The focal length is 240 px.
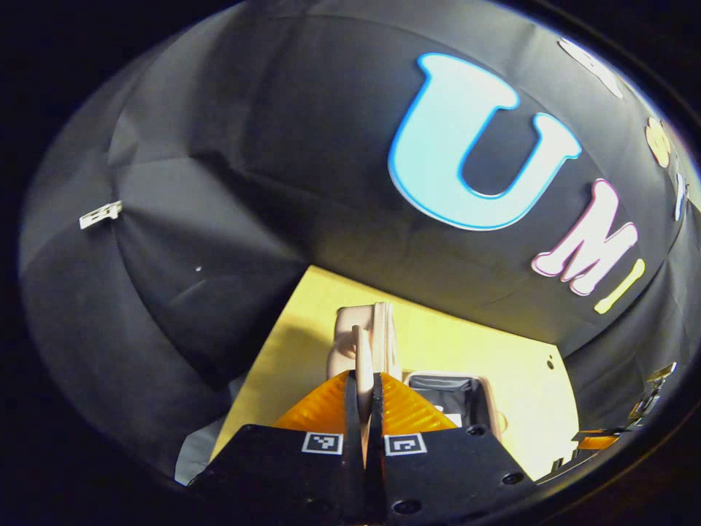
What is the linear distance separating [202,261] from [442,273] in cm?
56.1

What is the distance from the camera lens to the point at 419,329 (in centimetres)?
62.5

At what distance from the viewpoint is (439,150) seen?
0.923 ft

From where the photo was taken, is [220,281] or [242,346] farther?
[242,346]

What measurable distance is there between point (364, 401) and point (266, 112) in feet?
1.363

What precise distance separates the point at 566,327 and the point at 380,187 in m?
0.910

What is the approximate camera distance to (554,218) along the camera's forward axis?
0.991 feet

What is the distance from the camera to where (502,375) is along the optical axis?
21.84 inches

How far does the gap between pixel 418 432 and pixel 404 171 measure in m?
0.351

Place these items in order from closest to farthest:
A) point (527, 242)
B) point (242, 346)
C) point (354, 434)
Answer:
point (354, 434) < point (527, 242) < point (242, 346)

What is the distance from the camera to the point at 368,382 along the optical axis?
110 millimetres

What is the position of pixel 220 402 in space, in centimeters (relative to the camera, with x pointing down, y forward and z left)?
(56.8, 62.2, 49.6)

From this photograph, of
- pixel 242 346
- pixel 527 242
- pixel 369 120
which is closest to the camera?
pixel 369 120

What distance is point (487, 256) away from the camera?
1.405ft

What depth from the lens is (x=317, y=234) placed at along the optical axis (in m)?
0.507

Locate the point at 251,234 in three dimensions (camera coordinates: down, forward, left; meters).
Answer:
(-0.075, 0.522, 0.235)

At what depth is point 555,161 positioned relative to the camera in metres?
0.217

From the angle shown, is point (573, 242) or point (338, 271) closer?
point (573, 242)

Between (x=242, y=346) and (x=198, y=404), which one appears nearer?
(x=198, y=404)

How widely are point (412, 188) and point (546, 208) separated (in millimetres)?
249

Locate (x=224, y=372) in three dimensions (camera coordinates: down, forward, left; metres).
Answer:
(0.445, 0.684, 0.471)

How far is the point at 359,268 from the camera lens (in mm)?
589

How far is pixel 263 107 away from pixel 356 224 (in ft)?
0.990
